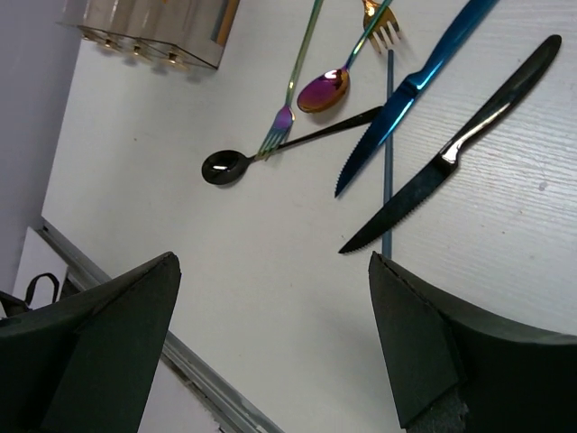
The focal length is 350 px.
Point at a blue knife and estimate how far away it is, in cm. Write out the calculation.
Location: (460, 35)
Opposite edges: (399, 84), (417, 98)
Span in pixels = √((417 - 399)² + (98 - 84)²) = 23 px
Real span ≈ 1.9 cm
Depth = focal length × real span / span in pixels = 350 × 1.9 / 23 = 28.9 cm
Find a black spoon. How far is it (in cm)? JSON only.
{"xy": [225, 167], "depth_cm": 38.4}
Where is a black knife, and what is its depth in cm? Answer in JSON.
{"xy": [527, 76], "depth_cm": 24.2}
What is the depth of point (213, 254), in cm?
41.0
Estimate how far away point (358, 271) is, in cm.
30.8
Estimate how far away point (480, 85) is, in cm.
26.2
